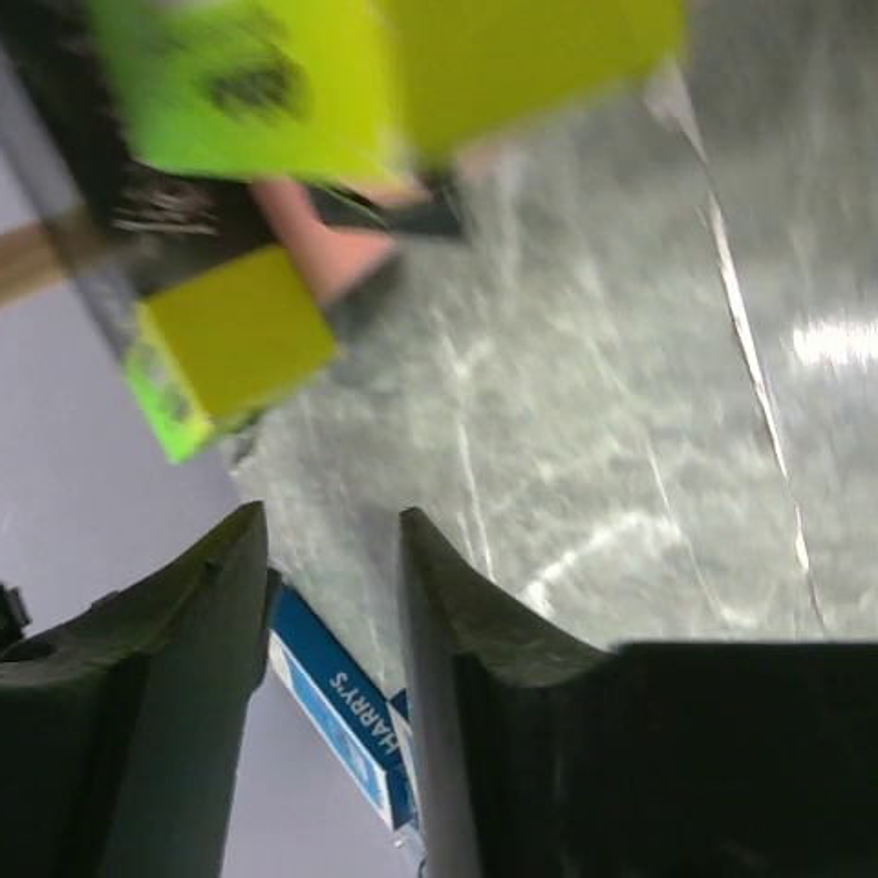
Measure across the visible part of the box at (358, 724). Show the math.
Real size ≈ 18.0 cm
Edges: (275, 611), (413, 798)
Size in the image = √((413 - 275)² + (798 - 611)²) = 232 px
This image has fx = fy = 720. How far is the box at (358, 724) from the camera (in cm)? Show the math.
Depth = focal length × real size / size in the image = 720 × 18.0 / 232 = 55.9 cm
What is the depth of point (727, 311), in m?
0.152
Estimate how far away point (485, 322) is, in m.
0.224
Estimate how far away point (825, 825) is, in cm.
2.9
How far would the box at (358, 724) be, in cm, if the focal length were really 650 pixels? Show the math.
Depth = focal length × real size / size in the image = 650 × 18.0 / 232 = 50.4 cm
